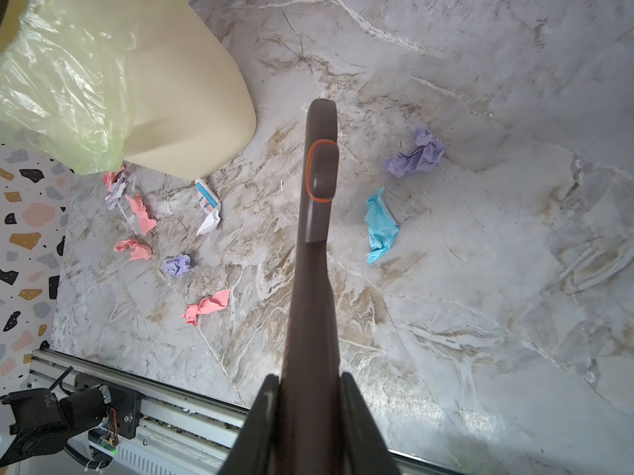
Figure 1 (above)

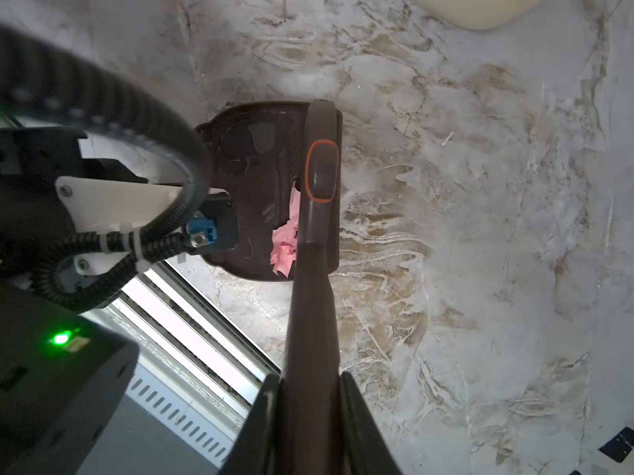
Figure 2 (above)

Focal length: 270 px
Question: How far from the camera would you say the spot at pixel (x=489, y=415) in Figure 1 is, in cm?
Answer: That's 27.7 centimetres.

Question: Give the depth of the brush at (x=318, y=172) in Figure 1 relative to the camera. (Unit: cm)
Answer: Roughly 13.7 centimetres from the viewpoint.

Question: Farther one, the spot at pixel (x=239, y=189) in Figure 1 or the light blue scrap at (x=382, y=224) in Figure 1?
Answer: That's the spot at pixel (x=239, y=189) in Figure 1.

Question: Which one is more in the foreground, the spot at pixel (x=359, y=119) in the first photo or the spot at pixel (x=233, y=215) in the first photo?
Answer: Pretty sure it's the spot at pixel (x=359, y=119) in the first photo.

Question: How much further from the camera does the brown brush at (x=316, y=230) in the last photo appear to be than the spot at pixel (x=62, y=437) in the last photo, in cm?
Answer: 7.5 centimetres more distance.

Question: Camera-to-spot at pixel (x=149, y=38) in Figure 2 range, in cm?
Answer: 24.4 centimetres, roughly.

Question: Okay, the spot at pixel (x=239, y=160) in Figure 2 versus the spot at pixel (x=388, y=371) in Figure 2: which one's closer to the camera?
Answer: It looks like the spot at pixel (x=239, y=160) in Figure 2 is nearer.

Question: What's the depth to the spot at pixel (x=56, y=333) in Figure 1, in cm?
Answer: About 60.6 centimetres from the camera.

